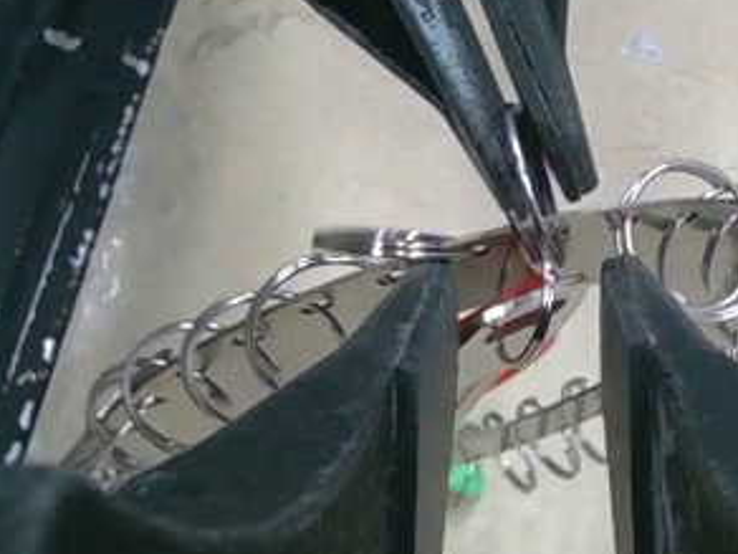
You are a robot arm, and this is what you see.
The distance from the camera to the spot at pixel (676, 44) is 41 cm.
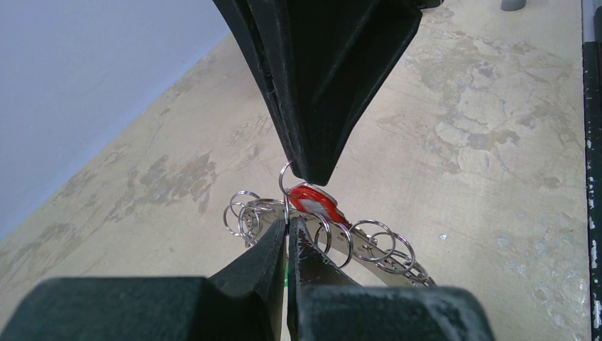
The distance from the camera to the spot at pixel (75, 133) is 57 cm.
